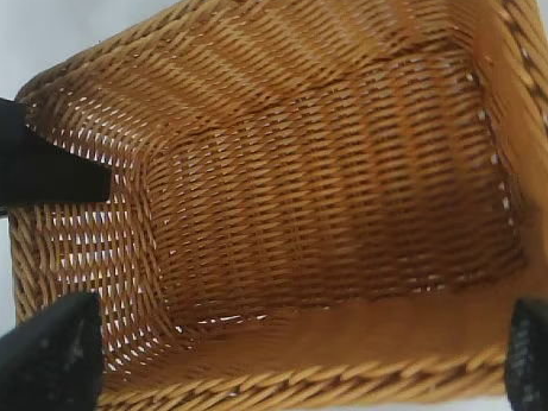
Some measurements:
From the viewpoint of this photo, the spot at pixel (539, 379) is 4 inches away.
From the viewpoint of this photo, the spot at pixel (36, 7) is 22 inches away.
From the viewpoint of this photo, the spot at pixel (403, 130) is 13 inches away.
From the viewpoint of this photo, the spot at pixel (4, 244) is 21 inches away.
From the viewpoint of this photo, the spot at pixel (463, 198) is 12 inches away.
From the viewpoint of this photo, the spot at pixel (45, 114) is 14 inches away.
